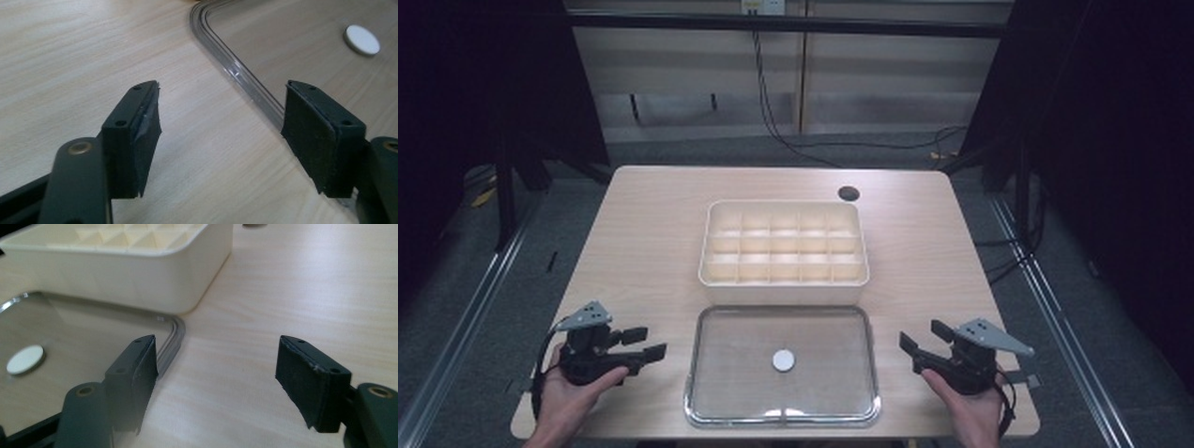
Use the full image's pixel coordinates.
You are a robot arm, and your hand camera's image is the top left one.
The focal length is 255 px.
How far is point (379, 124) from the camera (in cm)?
19.8
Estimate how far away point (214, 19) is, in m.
0.208
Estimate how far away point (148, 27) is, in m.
0.182
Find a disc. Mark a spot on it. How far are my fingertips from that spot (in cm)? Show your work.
Where the fingertips would meet: pixel (219, 100), depth ≈ 11.4 cm
Disc: pixel (361, 40), depth ≈ 24.4 cm
Forward = object depth − fingertip depth = 24.4 − 11.4 = 13.0 cm
Right of the fingertips ≈ 14.8 cm
Down from the fingertips ≈ -4.9 cm
Straight-line distance = √(forward² + right² + down²) = √(13.0² + 14.8² + (-4.9)²) = 20.3 cm
